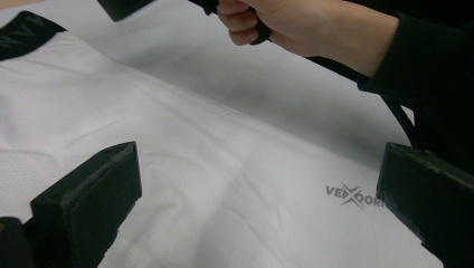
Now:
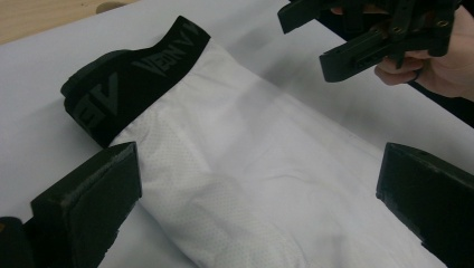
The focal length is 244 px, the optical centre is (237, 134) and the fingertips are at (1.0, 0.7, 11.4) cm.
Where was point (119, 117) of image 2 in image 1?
out of view
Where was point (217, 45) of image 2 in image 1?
[73, 37]
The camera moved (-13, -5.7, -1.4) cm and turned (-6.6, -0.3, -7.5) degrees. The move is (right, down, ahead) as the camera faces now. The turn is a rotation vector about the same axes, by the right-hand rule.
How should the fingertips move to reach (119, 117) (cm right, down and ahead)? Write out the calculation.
Same point in image 1: out of view, so can't triangulate
Depth ~ 14.1 cm
Right of the camera = (x - centre x) * depth / focal length = (119 - 237) * 14.1 / 244 = -6.8 cm
Down from the camera = (y - centre y) * depth / focal length = (117 - 134) * 14.1 / 244 = -1.0 cm
Offset = (right, down, depth) - fingertips = (-6.8, -1.0, 14.1) - (1.0, 0.7, 11.4) = (-7.8, -1.7, 2.7) cm
Between the fingers? no
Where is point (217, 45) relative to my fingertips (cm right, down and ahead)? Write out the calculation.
Same point in image 1: (73, 37)
Lens distortion: small
Without the rotation = (73, 37) rotated by (6.6, 0.3, 7.5) degrees = (82, -19)
Shift in x = 82 - 217 = -135 px
Pixels from centre = 82 - 237 = -155 px
Depth = (focal length * move right - pixels from centre * move ahead) / shift = (244 * (-13) - (-155) * (-1.4)) / (-135) = (-3172 - 217) / (-135) = -3389 / (-135) = 25.1 cm
Right of the camera = (x - centre x) * depth / focal length = (217 - 237) * 25.1 / 244 = -2.1 cm
Down from the camera = (y - centre y) * depth / focal length = (45 - 134) * 25.1 / 244 = -9.2 cm
Offset = (right, down, depth) - fingertips = (-2.1, -9.2, 25.1) - (1.0, 0.7, 11.4) = (-3.1, -9.9, 13.7) cm
Between the fingers? no
